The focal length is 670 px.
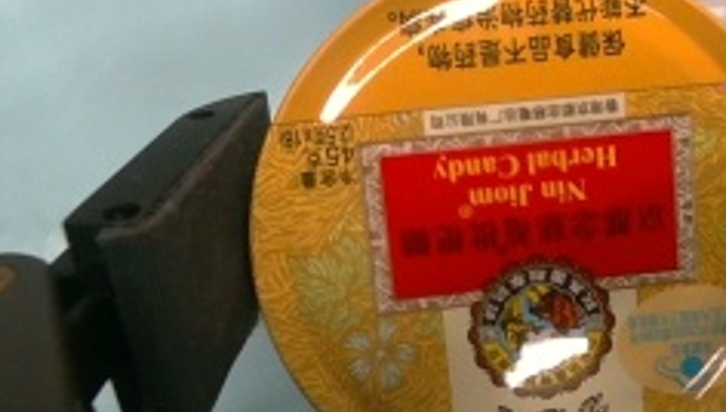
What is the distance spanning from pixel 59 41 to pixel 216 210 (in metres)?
0.107

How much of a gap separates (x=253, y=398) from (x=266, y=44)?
3.19 inches

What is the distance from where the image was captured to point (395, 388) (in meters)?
0.079

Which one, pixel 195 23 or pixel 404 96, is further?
pixel 195 23

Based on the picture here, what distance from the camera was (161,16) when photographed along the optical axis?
16.5 cm

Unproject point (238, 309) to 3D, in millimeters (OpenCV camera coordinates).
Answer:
(-15, 13, 86)

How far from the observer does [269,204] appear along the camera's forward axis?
0.254ft

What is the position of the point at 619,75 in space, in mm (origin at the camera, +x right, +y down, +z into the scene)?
(29, -15, 72)

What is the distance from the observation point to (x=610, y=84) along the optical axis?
7.2 cm

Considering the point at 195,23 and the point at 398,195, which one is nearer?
the point at 398,195

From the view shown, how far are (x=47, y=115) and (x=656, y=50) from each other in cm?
13.8

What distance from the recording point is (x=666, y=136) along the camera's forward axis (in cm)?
7.3

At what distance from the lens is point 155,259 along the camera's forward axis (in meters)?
0.069

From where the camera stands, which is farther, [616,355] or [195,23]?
[195,23]

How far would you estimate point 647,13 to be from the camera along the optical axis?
0.235 feet

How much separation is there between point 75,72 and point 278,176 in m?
0.107

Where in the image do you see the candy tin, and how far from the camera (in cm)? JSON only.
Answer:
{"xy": [530, 225], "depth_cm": 7.5}

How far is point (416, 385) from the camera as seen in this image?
0.079 metres
